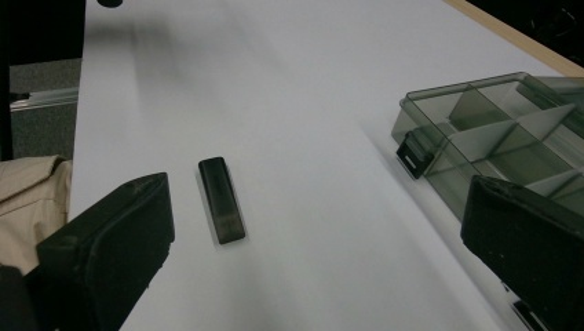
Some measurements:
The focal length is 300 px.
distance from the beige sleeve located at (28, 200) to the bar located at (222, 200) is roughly 19.1 cm
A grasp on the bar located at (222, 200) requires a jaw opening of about 1.7 cm.
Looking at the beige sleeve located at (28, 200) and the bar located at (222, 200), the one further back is the beige sleeve.
